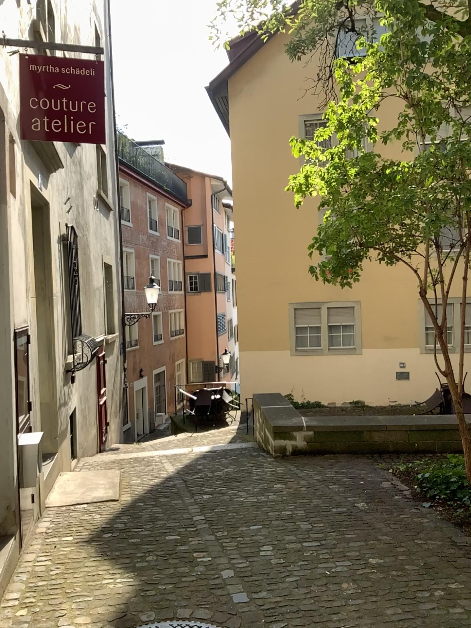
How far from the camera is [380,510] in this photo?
434cm

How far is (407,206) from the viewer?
154 inches

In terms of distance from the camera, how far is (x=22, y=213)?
3574 millimetres

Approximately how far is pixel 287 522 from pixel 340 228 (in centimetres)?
258

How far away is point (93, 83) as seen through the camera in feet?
9.63

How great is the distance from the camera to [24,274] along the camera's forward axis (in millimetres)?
3580

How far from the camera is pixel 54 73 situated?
2.89 meters

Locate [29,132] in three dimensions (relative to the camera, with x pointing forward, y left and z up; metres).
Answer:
(2.86, 1.13, 0.98)

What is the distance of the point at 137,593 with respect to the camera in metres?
2.93

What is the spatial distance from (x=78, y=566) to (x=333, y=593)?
1587 millimetres

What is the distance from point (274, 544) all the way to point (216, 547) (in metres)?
0.41

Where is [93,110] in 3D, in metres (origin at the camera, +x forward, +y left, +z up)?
(2.92, 0.80, 1.12)

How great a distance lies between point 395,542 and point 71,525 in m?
2.43

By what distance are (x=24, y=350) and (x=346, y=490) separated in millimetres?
3124

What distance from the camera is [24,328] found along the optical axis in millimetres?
3590

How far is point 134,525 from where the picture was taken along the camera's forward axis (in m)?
4.07

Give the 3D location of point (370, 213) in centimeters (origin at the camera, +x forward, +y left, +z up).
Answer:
(435, -111, 82)
